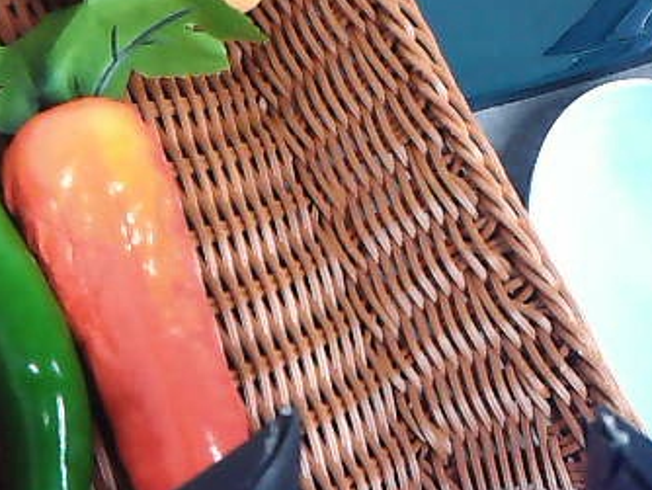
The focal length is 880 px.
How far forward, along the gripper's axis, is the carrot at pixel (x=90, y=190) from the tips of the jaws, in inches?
3.6
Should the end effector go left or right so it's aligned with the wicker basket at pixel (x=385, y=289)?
left
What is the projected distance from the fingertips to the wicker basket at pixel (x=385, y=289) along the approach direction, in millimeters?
144
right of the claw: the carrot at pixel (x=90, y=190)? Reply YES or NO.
NO.
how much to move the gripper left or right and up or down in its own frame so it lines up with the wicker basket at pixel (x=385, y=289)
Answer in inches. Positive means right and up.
-0.8, -1.4
